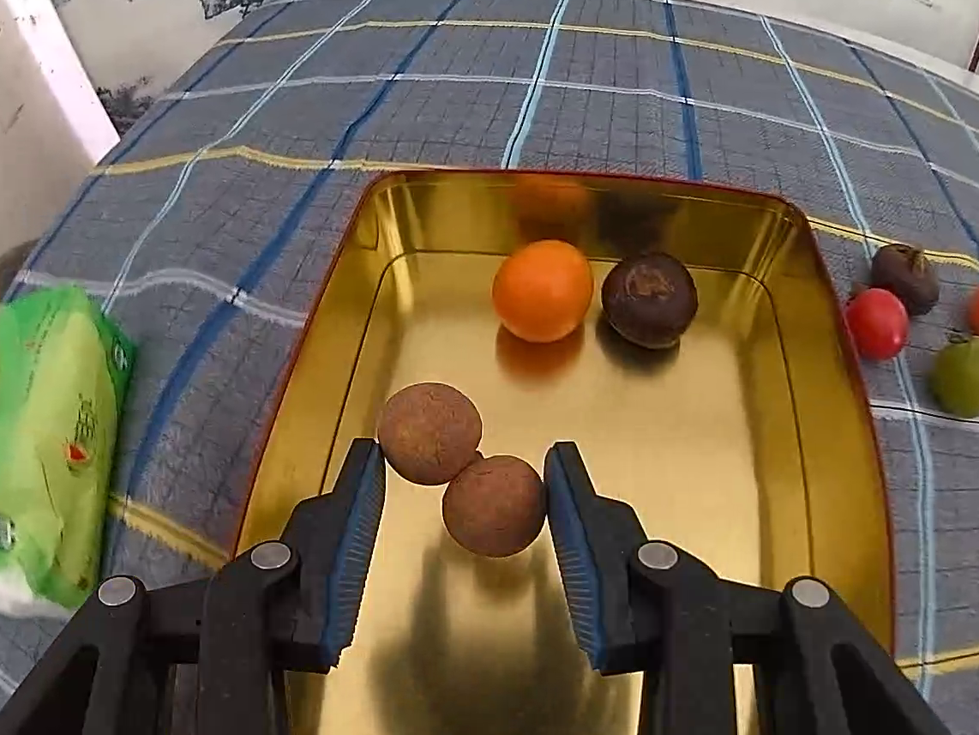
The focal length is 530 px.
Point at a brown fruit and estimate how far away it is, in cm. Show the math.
Pixel: (428, 425)
Edges: (393, 467), (465, 395)
Size in the image = sqrt((465 - 393)^2 + (467 - 395)^2) = 102 px
Physical size: about 2.3 cm
Distance = focal length * physical size / size in the image = 530 * 2.3 / 102 = 12.0 cm
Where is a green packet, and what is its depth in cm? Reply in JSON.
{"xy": [23, 441], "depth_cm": 14.0}
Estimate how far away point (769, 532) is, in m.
0.15
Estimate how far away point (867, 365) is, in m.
0.18
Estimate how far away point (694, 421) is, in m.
0.18
